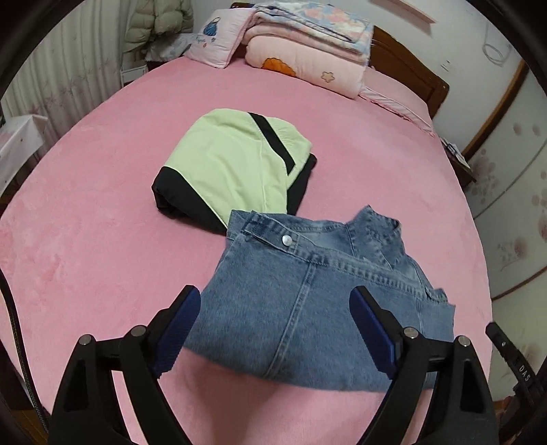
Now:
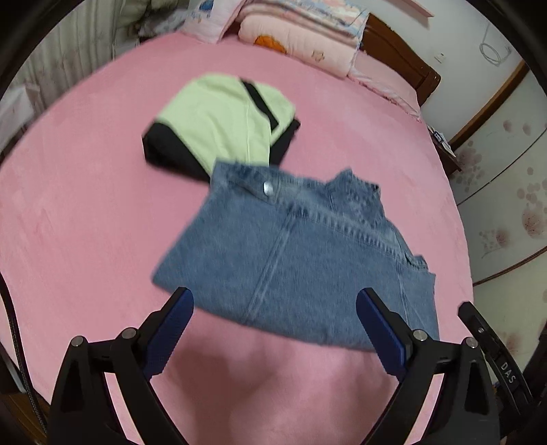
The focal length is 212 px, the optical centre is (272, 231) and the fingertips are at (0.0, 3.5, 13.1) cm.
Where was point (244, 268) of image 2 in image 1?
[265, 327]
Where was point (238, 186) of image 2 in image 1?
[256, 238]
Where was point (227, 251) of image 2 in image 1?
[247, 310]
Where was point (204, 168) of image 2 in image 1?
[219, 218]
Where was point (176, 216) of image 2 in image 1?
[192, 271]
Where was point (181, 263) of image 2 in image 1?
[201, 325]
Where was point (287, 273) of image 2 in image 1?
[307, 329]
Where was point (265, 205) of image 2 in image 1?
[285, 257]
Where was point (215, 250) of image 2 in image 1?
[235, 310]
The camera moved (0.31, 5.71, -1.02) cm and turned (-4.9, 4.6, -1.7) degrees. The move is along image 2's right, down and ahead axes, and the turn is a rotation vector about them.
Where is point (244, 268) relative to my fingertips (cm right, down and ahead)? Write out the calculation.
Match in image 1: (265, 327)
Lens distortion: too large to triangulate
Depth ≈ 29.7 cm
Right of the camera = (x - centre x) × depth / focal length = (244 - 272) × 29.7 / 212 = -3.9 cm
Down from the camera = (y - centre y) × depth / focal length = (268 - 231) × 29.7 / 212 = 5.2 cm
Offset = (right, down, depth) - fingertips = (-3.9, 5.2, 29.7) - (0.0, 3.5, 13.1) = (-3.9, 1.7, 16.6) cm
Between the fingers? no
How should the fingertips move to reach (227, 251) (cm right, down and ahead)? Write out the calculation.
Match in image 1: (247, 310)
Lens distortion: too large to triangulate
Depth ≈ 29.9 cm
Right of the camera = (x - centre x) × depth / focal length = (227 - 272) × 29.9 / 212 = -6.3 cm
Down from the camera = (y - centre y) × depth / focal length = (251 - 231) × 29.9 / 212 = 2.8 cm
Offset = (right, down, depth) - fingertips = (-6.3, 2.8, 29.9) - (0.0, 3.5, 13.1) = (-6.3, -0.7, 16.8) cm
Between the fingers? no
